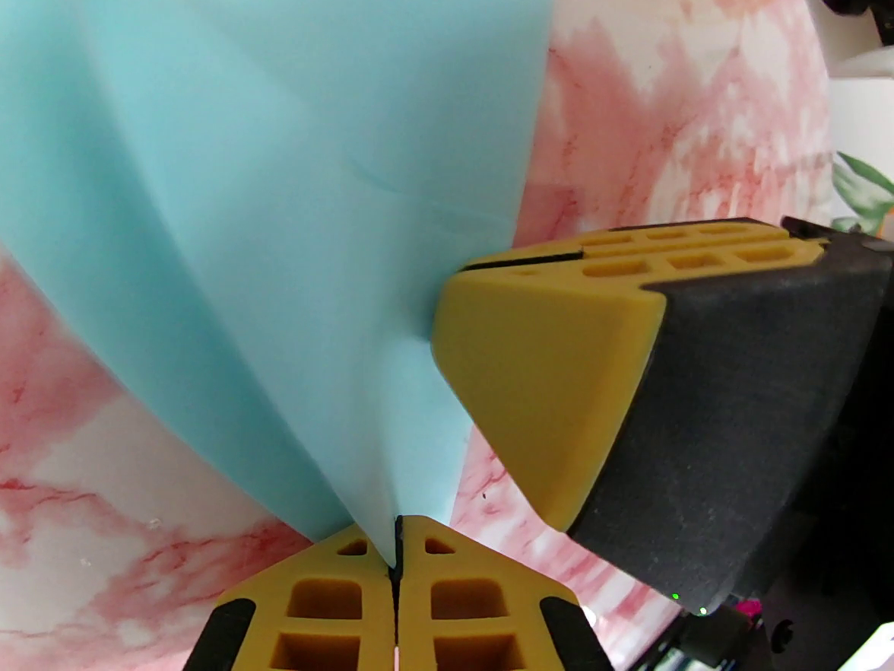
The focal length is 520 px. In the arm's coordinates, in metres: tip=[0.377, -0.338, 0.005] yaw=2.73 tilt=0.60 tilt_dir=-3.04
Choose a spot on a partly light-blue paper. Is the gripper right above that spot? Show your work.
Partly light-blue paper: at (240, 123)
Where the gripper would land: (365, 521)
Offset right in the picture ≈ -0.021 m
Offset up in the picture ≈ 0.071 m
Picture right, in the arm's axes = (cos(yaw), sin(yaw)) = (cos(2.73), sin(2.73)) = (-0.916, 0.400)
Picture up, in the arm's axes = (-sin(yaw), cos(yaw)) = (-0.400, -0.916)
Move = offset right × picture right + offset up × picture up = -0.021 × (-0.916, 0.400) + 0.071 × (-0.400, -0.916) = (-0.009, -0.073) m
Goal = tip + move = (0.377, -0.338) + (-0.009, -0.073) = (0.368, -0.411) m
Length of the move = √((-0.009)² + (-0.073)²) = 0.074 m
Lined up (within 0.02 m)? 0.074 ≥ 0.02, so no
